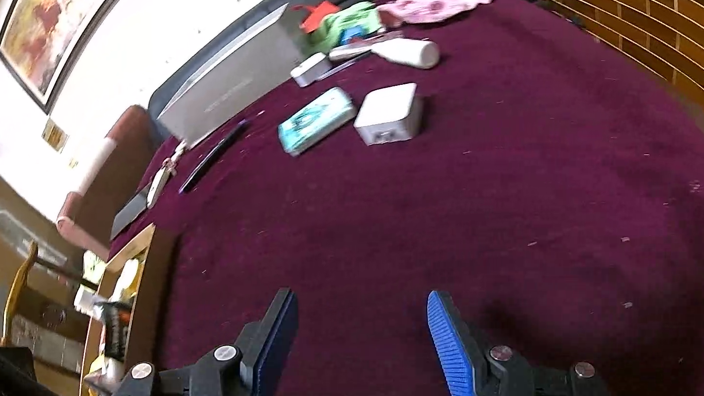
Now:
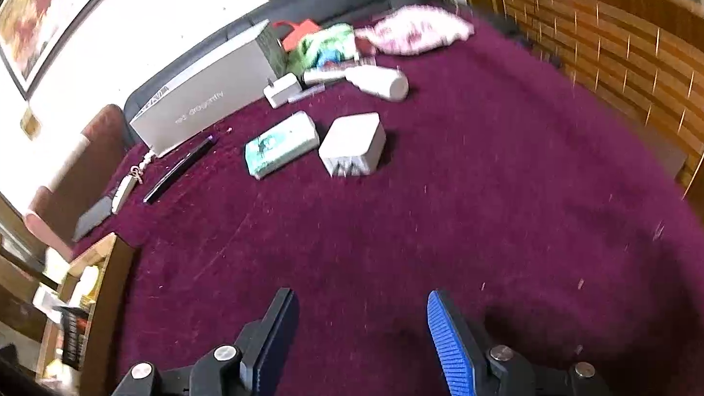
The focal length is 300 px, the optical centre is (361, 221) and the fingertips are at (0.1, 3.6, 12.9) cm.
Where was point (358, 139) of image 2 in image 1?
[395, 107]
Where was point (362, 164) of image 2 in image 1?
[402, 131]
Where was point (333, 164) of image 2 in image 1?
[372, 133]
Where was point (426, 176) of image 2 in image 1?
[466, 138]
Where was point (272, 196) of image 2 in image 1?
[312, 171]
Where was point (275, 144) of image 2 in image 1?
[310, 121]
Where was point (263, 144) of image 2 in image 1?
[298, 122]
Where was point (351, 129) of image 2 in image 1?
[387, 98]
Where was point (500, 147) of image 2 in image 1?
[534, 107]
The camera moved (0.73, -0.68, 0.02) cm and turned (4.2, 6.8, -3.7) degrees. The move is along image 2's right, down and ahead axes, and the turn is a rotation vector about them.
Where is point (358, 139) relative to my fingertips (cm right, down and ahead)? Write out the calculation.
Same point in image 1: (395, 107)
Lens distortion: small
Without the rotation = (395, 107) rotated by (-4.2, -6.8, 3.7) degrees = (365, 133)
Shift in x = 365 − 358 = 7 px, too small to triangulate
Depth ≈ 23.5 cm
Right of the camera ≈ -0.3 cm
Down from the camera ≈ -6.6 cm
Offset = (right, down, depth) − fingertips = (-0.3, -6.6, 23.5) − (0.1, 3.6, 12.9) = (-0.4, -10.2, 10.6) cm
Would closing now pinch that exact spot? no
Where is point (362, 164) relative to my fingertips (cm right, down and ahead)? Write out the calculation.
Same point in image 1: (402, 131)
Lens distortion: small
Without the rotation = (402, 131) rotated by (-4.2, -6.8, 3.7) degrees = (371, 157)
Shift in x = 371 − 362 = 9 px, too small to triangulate
Depth ≈ 23.1 cm
Right of the camera = (x − centre x) × depth ÷ focal length = (362 − 361) × 23.1 ÷ 300 = 0.1 cm
Down from the camera = (y − centre y) × depth ÷ focal length = (164 − 221) × 23.1 ÷ 300 = -4.4 cm
Offset = (right, down, depth) − fingertips = (0.1, -4.4, 23.1) − (0.1, 3.6, 12.9) = (0.0, -8.0, 10.2) cm
Would closing now pinch that exact spot? no
